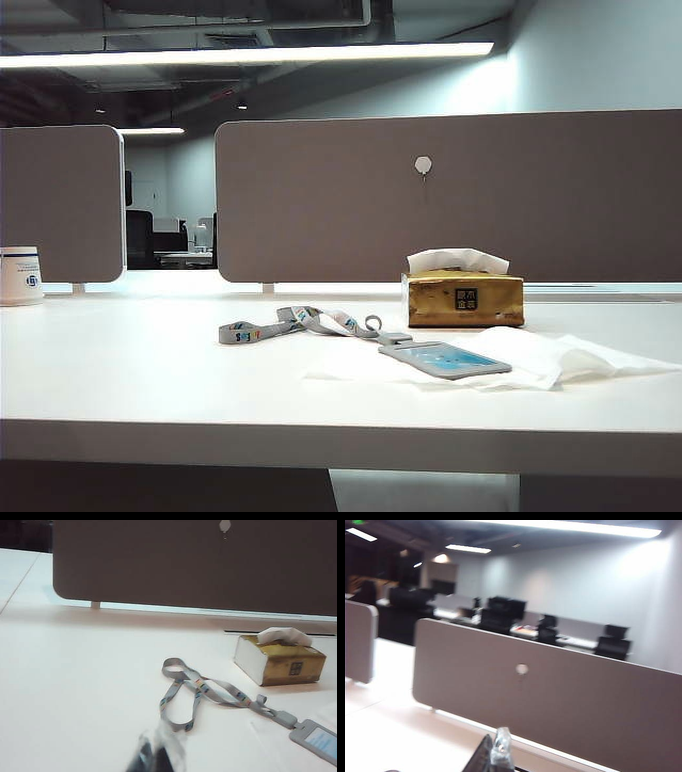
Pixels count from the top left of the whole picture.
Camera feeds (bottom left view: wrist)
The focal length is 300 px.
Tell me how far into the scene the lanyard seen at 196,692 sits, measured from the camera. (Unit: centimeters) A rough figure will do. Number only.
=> 47
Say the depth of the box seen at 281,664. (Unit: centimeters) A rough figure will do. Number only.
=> 52
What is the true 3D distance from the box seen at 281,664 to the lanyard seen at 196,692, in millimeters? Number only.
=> 170
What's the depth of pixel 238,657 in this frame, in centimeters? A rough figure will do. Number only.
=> 59
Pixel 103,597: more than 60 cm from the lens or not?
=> yes
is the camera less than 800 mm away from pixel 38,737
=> yes
